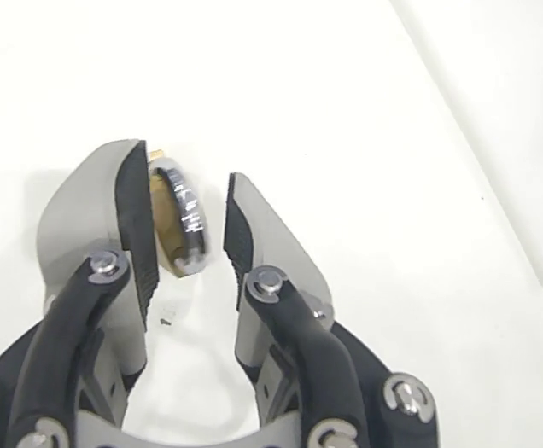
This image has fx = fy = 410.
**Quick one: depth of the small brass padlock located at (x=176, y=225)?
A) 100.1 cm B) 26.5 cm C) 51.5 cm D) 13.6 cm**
D

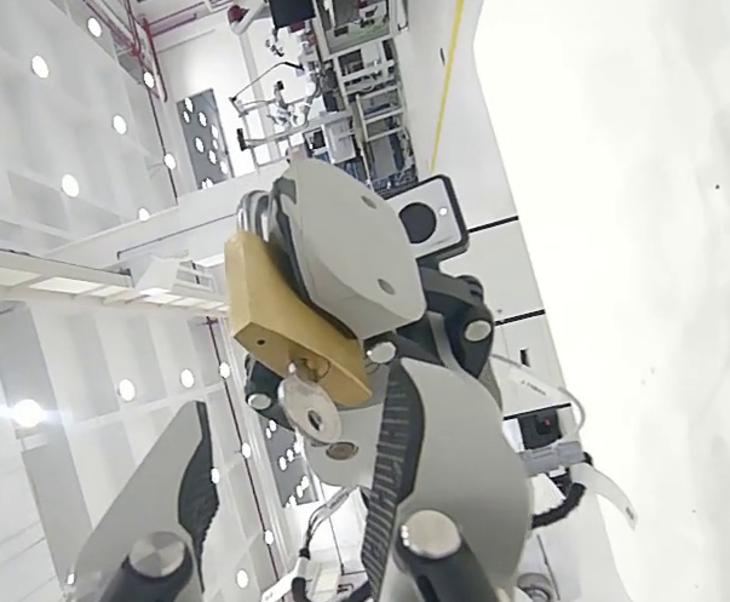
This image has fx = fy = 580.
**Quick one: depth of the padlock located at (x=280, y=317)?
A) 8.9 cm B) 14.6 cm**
B

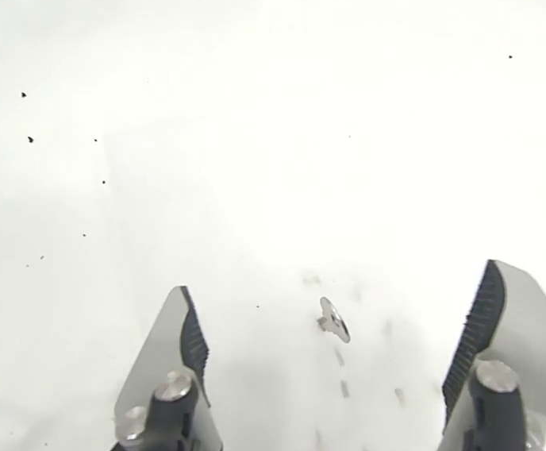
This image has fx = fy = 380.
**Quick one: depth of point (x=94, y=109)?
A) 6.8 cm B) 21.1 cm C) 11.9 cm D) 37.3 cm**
B

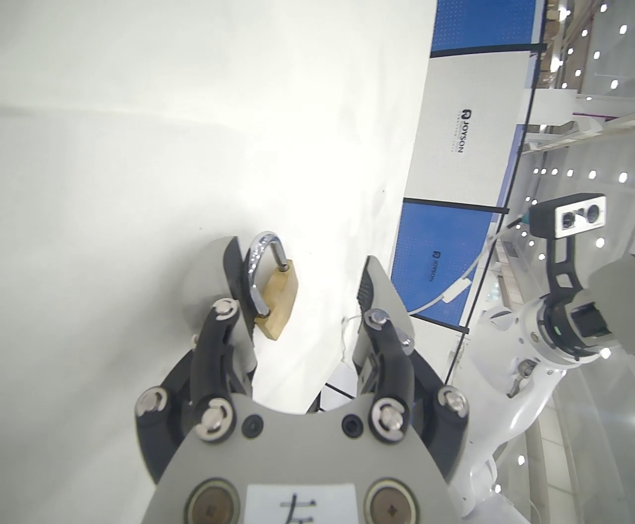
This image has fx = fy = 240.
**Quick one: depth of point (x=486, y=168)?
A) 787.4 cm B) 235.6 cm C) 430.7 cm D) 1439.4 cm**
B

